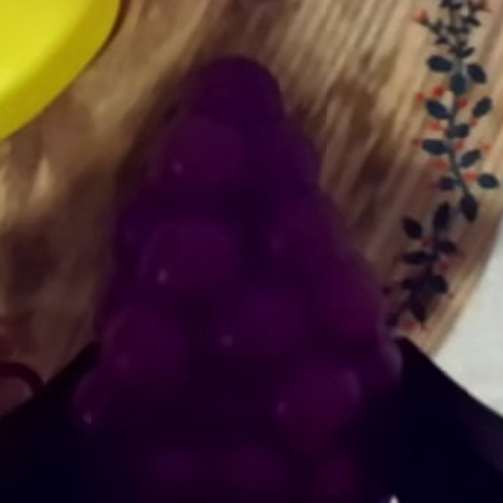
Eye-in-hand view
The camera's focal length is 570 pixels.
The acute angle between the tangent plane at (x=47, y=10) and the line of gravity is 77°.
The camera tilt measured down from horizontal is 70°.
